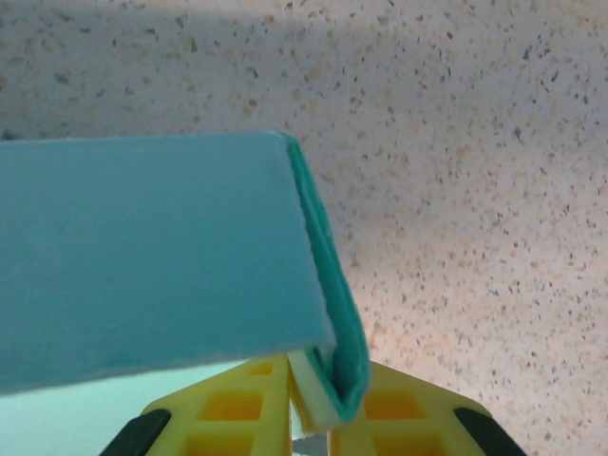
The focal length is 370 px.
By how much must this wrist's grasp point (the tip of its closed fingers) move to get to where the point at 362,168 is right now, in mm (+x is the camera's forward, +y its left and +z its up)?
(51, -21, 59)

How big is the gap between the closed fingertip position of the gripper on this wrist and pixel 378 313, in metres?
0.067

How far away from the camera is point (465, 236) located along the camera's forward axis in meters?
0.156

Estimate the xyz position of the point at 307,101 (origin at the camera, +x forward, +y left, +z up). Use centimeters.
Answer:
(13.8, -0.1, 4.8)

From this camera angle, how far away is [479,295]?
16.1cm

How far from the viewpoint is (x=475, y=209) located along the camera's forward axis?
15.5cm

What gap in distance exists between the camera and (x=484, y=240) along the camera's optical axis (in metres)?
0.158

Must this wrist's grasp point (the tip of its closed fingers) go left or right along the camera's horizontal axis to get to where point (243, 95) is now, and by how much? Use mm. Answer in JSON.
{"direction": "left", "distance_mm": 24}

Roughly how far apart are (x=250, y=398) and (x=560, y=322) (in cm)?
16.2

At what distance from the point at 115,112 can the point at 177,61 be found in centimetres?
2.8

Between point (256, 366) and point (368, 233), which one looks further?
point (368, 233)

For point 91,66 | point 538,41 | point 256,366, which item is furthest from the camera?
point 538,41

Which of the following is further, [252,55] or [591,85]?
[591,85]

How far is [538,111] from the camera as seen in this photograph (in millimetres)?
154

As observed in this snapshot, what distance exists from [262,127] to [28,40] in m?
0.080

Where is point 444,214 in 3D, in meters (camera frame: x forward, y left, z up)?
(0.153, -0.057, 0.007)

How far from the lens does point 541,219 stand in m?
0.161

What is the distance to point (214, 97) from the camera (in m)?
0.132

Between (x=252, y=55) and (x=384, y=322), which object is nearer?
(x=252, y=55)

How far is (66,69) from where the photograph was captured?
12.3 cm

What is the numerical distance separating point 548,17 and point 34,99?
0.196m

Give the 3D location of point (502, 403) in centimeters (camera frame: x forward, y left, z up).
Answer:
(17.0, -9.1, -7.9)

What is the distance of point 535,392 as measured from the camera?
0.172 m

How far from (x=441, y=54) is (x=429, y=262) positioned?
0.271 feet

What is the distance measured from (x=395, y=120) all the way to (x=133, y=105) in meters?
0.096

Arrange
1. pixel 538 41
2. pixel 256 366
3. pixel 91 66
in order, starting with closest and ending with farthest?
pixel 256 366, pixel 91 66, pixel 538 41

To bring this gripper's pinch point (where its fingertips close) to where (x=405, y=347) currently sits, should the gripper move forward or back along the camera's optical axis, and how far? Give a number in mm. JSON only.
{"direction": "forward", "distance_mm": 65}
